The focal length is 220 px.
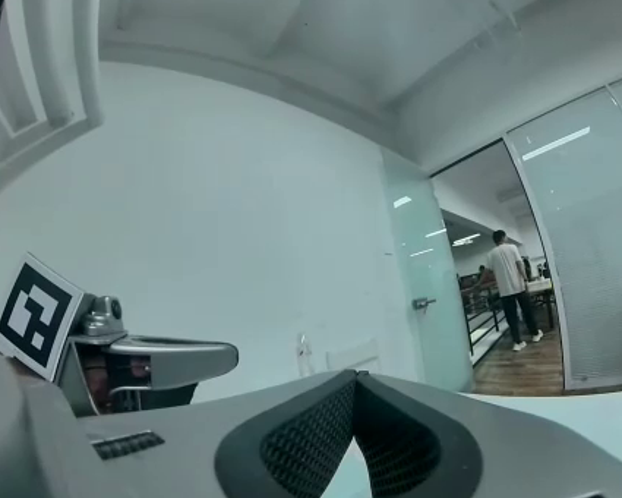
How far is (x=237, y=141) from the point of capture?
3.904ft

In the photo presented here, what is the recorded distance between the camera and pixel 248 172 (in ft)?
3.842

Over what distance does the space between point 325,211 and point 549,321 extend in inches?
154.65

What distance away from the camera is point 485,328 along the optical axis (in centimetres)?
292.4

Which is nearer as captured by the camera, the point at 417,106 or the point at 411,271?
the point at 411,271

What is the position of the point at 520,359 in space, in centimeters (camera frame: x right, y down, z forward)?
(239.9, 132.9, 169.7)

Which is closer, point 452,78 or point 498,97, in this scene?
point 498,97

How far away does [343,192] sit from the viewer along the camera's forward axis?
1.469 m

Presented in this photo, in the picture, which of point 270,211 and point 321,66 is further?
point 321,66

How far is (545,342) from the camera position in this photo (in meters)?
1.785

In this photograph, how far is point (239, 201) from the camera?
1.107 m

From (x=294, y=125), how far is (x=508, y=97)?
1.998m

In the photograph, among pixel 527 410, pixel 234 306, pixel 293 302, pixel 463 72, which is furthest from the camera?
pixel 463 72

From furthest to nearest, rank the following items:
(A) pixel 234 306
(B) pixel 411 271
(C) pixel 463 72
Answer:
1. (C) pixel 463 72
2. (B) pixel 411 271
3. (A) pixel 234 306

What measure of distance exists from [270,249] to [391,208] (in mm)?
1057

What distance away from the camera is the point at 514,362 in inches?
66.76

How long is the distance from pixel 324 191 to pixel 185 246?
85.5 cm

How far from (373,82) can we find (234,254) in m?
2.420

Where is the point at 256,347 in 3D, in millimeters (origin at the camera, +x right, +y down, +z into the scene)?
(-252, 434, 947)

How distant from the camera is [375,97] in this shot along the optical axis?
2.304 meters

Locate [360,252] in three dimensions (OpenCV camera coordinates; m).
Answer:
(0.319, 0.023, 1.400)

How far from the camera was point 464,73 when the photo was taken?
1.675m

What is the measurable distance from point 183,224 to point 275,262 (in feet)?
1.496
